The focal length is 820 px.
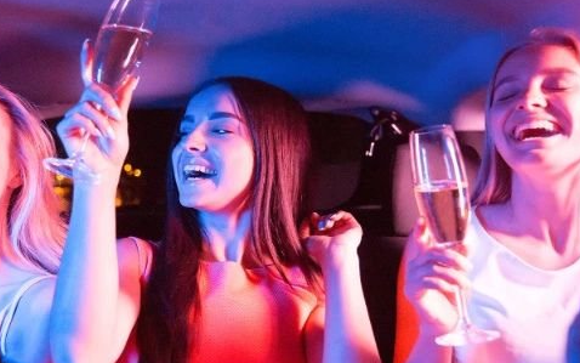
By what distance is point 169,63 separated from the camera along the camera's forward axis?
114cm

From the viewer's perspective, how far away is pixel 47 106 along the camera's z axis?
1.13 metres

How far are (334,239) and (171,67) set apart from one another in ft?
1.08

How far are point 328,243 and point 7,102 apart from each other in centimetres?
49

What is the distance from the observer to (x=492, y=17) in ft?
3.84

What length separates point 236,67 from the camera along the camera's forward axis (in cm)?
117

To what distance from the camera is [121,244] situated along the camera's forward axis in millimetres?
1118

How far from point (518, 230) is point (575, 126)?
0.52ft

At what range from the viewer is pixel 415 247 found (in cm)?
109

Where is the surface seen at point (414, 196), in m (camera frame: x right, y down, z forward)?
(0.16, 0.02, 1.11)

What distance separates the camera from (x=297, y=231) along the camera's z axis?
1.16 m

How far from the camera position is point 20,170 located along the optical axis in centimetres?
112

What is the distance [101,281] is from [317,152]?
349 millimetres

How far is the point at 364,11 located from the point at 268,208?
303 millimetres

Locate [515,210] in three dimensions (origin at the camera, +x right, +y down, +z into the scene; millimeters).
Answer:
(304, 40, 1143)

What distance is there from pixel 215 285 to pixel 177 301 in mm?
62

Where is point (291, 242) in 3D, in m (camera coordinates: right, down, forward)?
(0.00, 0.09, 1.16)

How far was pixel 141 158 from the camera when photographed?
1126 millimetres
